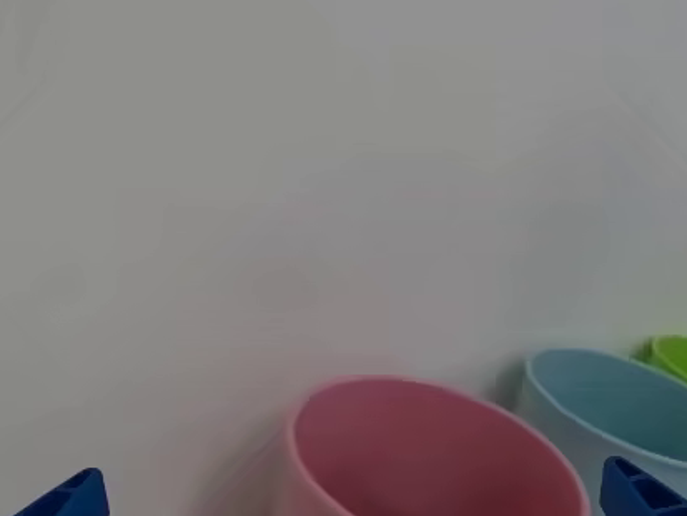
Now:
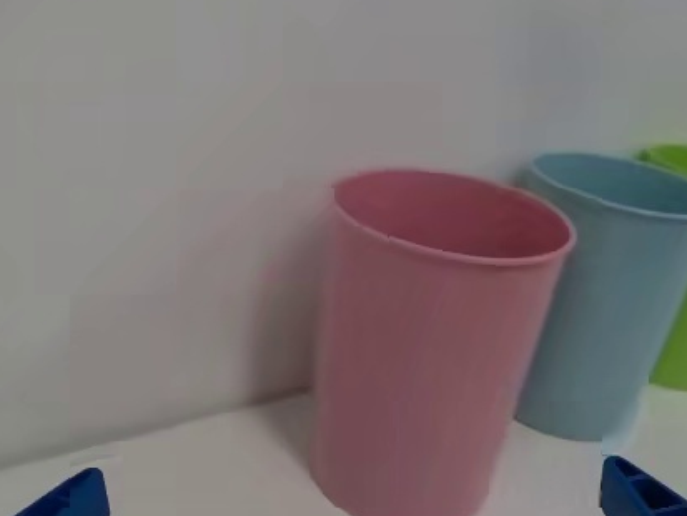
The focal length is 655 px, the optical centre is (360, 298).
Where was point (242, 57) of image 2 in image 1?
[201, 246]
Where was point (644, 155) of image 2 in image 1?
[648, 352]
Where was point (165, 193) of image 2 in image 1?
[89, 395]
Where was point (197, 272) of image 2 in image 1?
[120, 482]
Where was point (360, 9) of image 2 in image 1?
[348, 198]
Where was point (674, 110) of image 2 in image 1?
[684, 306]
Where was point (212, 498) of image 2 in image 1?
out of view
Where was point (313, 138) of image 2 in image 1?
[279, 335]
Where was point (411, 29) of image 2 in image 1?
[406, 220]
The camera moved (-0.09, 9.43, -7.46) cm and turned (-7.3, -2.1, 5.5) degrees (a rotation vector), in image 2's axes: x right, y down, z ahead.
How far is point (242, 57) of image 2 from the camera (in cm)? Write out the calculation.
Same point in image 1: (201, 246)
Lens distortion: small
With the camera's turn undone = (201, 246) rotated by (7.3, 2.1, -5.5) degrees = (215, 176)
Shift in y = 176 - 57 = 119 px
Pixels from centre = 176 - 298 = -122 px
Depth = (focal length × move down - pixels from centre × move ahead) / shift = (655 × 9.43 - (-122) × (-7.46)) / 119 = (6176.65 - 910.12) / 119 = 5266.53 / 119 = 44.3 cm
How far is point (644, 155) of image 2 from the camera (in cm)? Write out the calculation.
Same point in image 1: (648, 352)
Lens distortion: small
With the camera's turn undone = (648, 352) rotated by (7.3, 2.1, -5.5) degrees = (677, 239)
Shift in y = 239 - 155 = 84 px
Pixels from centre = 239 - 298 = -59 px
Depth = (focal length × move down - pixels from centre × move ahead) / shift = (655 × 9.43 - (-59) × (-7.46)) / 84 = (6176.65 - 440.14) / 84 = 5736.51 / 84 = 68.3 cm
